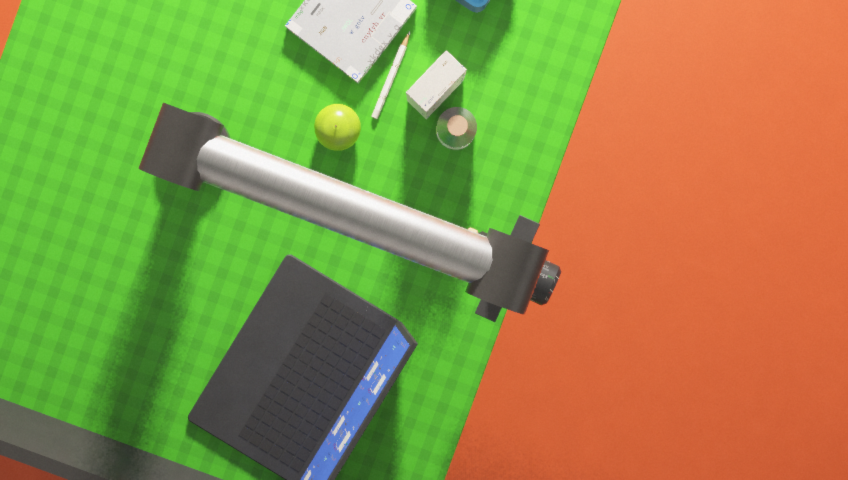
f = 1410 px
Measured in 3D, the distance from the spot at (474, 351) to the box at (436, 84) is 44cm.
How much farther the pencil at (390, 78) is than the spot at (286, 194) from the camera: 47cm.
The straight-line distance between the laptop at (303, 375) and the pencil at (390, 78) is 49cm.
From the viewpoint of this photo, the box at (436, 84) is 207cm away.
As far as I can tell, the laptop at (303, 375) is 223cm from the camera.
Measured from the camera, the spot at (339, 334) is 223cm away.
The distance between the lens and the spot at (449, 289) is 224cm.
